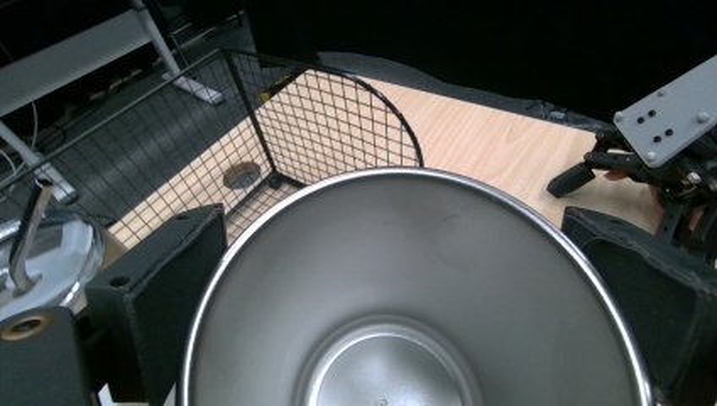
- pixel of the steel bowl: (415,286)
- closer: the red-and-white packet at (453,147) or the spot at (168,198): Red-and-white packet not visible.
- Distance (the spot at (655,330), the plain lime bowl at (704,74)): Not found.
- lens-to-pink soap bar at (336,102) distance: Not in view.
